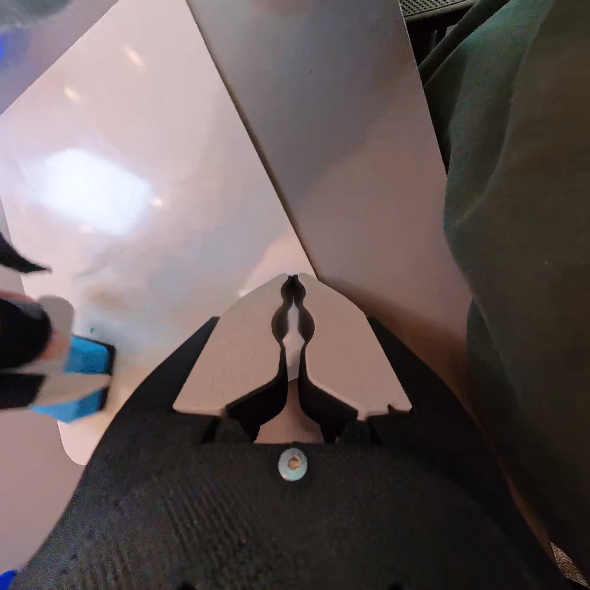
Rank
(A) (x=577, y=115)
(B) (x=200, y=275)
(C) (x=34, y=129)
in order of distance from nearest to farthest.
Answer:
(A) (x=577, y=115) < (B) (x=200, y=275) < (C) (x=34, y=129)

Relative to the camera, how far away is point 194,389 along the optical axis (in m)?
0.069

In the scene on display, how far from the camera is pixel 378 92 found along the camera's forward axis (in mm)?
143

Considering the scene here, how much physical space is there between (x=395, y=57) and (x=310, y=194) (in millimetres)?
89

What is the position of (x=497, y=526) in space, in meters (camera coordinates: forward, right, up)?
(0.045, 0.037, -0.042)

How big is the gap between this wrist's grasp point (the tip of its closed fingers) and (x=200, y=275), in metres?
0.068

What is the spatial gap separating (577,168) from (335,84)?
0.131 m

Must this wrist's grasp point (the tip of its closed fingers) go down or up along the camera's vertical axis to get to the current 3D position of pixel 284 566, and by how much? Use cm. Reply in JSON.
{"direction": "down", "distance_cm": 5.1}

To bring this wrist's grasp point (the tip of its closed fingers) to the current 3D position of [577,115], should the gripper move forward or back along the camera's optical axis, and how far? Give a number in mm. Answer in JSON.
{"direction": "back", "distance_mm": 67}

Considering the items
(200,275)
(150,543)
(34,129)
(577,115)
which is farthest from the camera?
(34,129)

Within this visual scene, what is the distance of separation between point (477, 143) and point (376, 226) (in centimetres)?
5.6

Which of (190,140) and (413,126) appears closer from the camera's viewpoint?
(413,126)

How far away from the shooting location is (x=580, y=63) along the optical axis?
0.080 meters

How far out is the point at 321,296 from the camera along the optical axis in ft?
0.356

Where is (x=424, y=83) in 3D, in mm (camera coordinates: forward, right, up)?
(147, 77, 126)

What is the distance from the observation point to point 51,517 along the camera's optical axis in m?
0.192

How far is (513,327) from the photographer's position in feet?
0.308

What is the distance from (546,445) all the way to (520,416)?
0.035 feet

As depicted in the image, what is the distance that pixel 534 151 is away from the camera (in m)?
0.087

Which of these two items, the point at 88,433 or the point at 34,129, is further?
the point at 34,129

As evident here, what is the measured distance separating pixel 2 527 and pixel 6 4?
1.144 feet

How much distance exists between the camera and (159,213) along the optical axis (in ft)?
0.589

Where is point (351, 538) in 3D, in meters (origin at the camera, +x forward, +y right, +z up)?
(0.041, 0.009, -0.040)

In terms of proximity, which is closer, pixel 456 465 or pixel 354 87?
pixel 456 465

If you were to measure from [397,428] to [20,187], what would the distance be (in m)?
0.341

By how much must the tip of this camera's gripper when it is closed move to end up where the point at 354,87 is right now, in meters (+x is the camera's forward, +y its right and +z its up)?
(0.003, 0.035, 0.114)

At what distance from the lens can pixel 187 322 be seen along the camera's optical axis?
0.168 m
